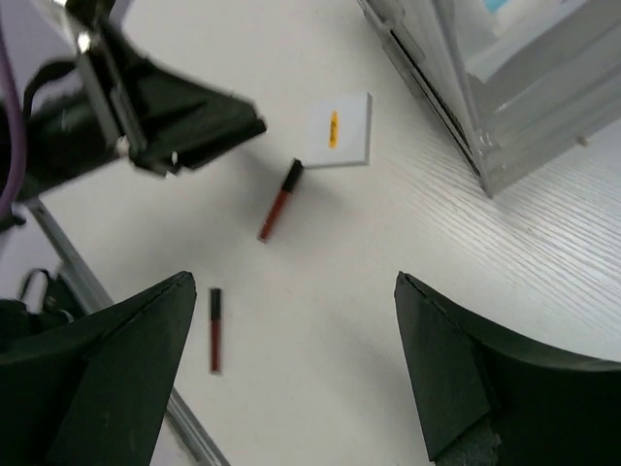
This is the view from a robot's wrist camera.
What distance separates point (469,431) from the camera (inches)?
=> 3.3 in
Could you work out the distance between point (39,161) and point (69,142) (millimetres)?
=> 28 mm
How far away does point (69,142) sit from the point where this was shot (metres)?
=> 0.270 m
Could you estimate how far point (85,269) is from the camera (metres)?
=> 0.630 m
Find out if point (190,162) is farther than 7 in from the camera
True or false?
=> true
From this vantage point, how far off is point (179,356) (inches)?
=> 5.4 in
